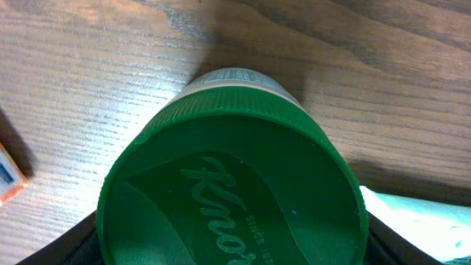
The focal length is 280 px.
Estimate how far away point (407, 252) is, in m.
0.058
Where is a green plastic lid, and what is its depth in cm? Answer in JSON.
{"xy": [232, 196], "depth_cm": 6.4}
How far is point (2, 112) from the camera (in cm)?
15.0
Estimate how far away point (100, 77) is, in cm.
14.3
